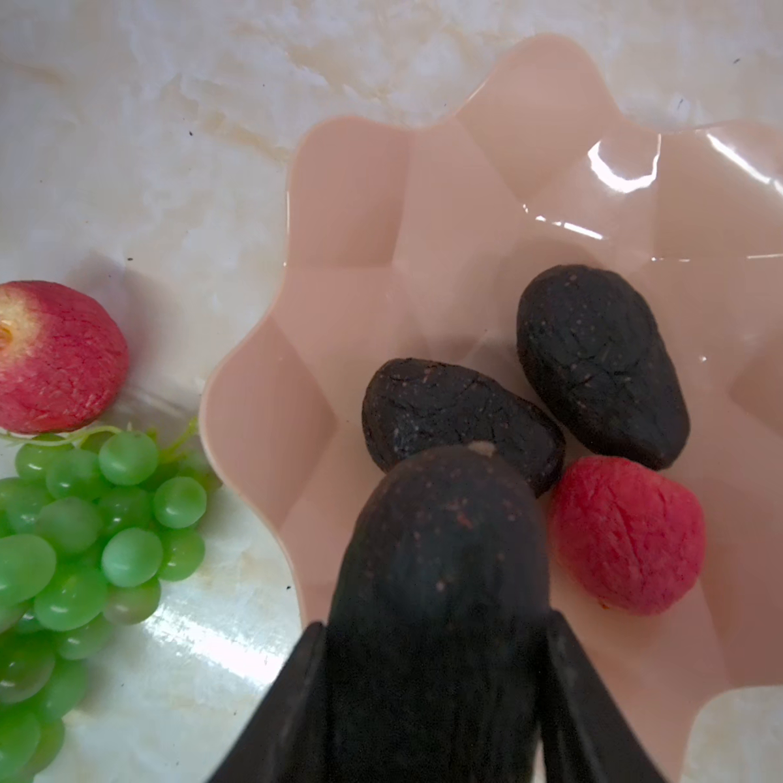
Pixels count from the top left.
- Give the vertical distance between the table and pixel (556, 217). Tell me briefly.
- Its height is 2.5 centimetres.
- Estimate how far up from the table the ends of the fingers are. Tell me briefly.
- The drop is 11.3 centimetres.
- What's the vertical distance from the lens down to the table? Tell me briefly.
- It's 21.2 centimetres up.
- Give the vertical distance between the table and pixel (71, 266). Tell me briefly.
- It's 0.0 centimetres up.
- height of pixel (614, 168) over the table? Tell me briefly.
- It's 4.3 centimetres up.
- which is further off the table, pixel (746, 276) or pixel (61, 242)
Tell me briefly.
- Pixel (746, 276) is higher.
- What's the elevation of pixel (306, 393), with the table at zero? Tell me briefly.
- It's 4.1 centimetres up.
